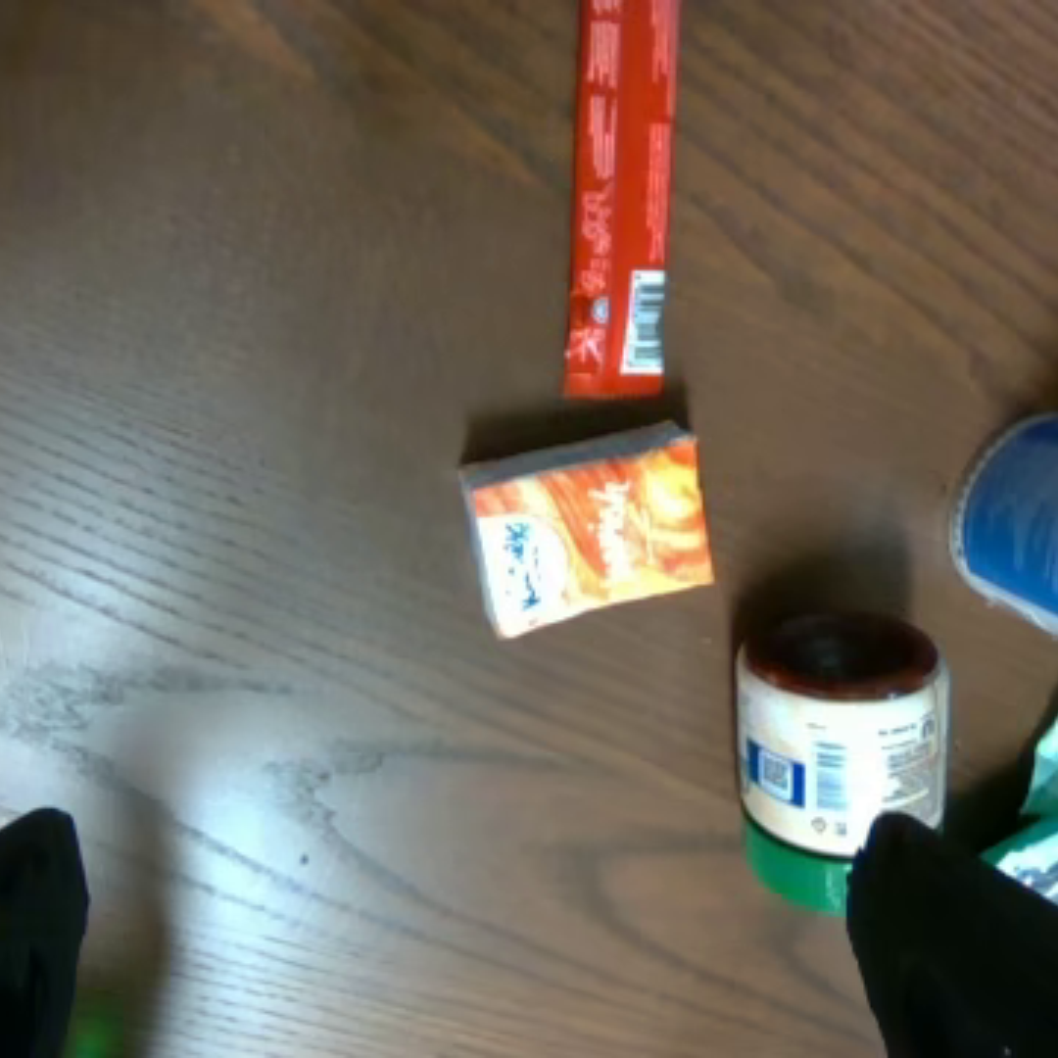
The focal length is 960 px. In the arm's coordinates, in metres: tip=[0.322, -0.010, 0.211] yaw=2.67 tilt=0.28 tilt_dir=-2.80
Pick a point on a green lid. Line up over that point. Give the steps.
Green lid: pixel (800, 877)
Going straight down, the gripper lands at: (323, 463)
Offset right in the picture ≈ 0.154 m
Offset up in the picture ≈ -0.136 m
Picture right, in the arm's axes = (cos(yaw), sin(yaw)) = (cos(2.67), sin(2.67)) = (-0.891, 0.454)
Picture up, in the arm's axes = (-sin(yaw), cos(yaw)) = (-0.454, -0.891)
Move = offset right * picture right + offset up * picture up = 0.154 * (-0.891, 0.454) + (-0.136) * (-0.454, -0.891) = (-0.075, 0.191) m
Target = tip + move = (0.322, -0.010) + (-0.075, 0.191) = (0.247, 0.181) m
Length of the move = sqrt((-0.075)^2 + 0.191^2) = 0.205 m
Already lined up (within 0.02 m)? 0.205 >= 0.02, so no
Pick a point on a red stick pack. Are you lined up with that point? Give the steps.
Red stick pack: pixel (633, 348)
Going straight down, the gripper lands at: (323, 463)
Offset right in the picture ≈ 0.098 m
Offset up in the picture ≈ 0.037 m
Picture right, in the arm's axes = (cos(yaw), sin(yaw)) = (cos(2.67), sin(2.67)) = (-0.891, 0.454)
Picture up, in the arm's axes = (-sin(yaw), cos(yaw)) = (-0.454, -0.891)
Move = offset right * picture right + offset up * picture up = 0.098 * (-0.891, 0.454) + 0.037 * (-0.454, -0.891) = (-0.104, 0.012) m
Target = tip + move = (0.322, -0.010) + (-0.104, 0.012) = (0.218, 0.002) m
Length of the move = sqrt((-0.104)^2 + 0.012^2) = 0.105 m
Lined up (within 0.02 m)? 0.105 >= 0.02, so no
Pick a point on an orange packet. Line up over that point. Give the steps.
Orange packet: pixel (586, 515)
Going straight down, the gripper lands at: (323, 463)
Offset right in the picture ≈ 0.078 m
Offset up in the picture ≈ -0.012 m
Picture right, in the arm's axes = (cos(yaw), sin(yaw)) = (cos(2.67), sin(2.67)) = (-0.891, 0.454)
Picture up, in the arm's axes = (-sin(yaw), cos(yaw)) = (-0.454, -0.891)
Move = offset right * picture right + offset up * picture up = 0.078 * (-0.891, 0.454) + (-0.012) * (-0.454, -0.891) = (-0.064, 0.046) m
Target = tip + move = (0.322, -0.010) + (-0.064, 0.046) = (0.258, 0.036) m
Length of the move = sqrt((-0.064)^2 + 0.046^2) = 0.079 m
Already lined up (within 0.02 m)? 0.079 >= 0.02, so no
